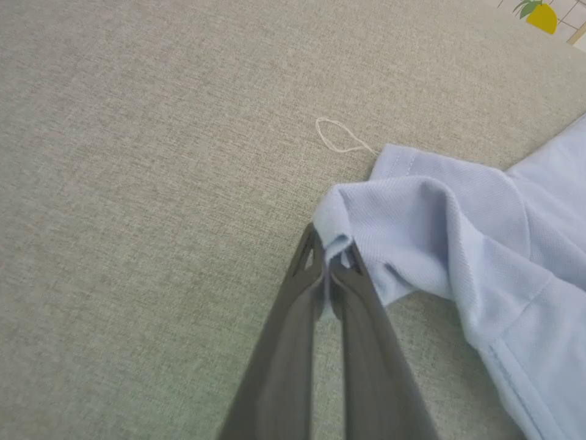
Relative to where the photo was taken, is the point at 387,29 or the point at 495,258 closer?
the point at 495,258

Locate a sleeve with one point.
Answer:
(415, 208)

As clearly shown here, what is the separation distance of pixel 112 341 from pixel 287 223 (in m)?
0.085

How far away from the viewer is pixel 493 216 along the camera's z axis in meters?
0.152

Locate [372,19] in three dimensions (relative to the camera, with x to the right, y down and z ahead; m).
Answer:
(0.060, -0.153, 0.218)

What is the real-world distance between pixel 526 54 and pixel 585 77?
0.219 feet

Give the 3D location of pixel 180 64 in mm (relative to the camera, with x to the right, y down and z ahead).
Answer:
(-64, -89, 172)

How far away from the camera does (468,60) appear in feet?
0.724

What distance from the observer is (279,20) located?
19.9 cm

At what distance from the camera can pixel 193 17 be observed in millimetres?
188

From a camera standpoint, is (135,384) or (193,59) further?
(193,59)

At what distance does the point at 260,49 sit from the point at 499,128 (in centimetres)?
16.8

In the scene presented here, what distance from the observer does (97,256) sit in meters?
0.132

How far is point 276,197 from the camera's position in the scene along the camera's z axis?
0.490 feet

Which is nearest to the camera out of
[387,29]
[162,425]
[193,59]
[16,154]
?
[162,425]

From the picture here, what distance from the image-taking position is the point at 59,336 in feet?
0.401

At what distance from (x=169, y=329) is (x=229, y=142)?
0.091 metres

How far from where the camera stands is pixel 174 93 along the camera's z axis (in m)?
0.164
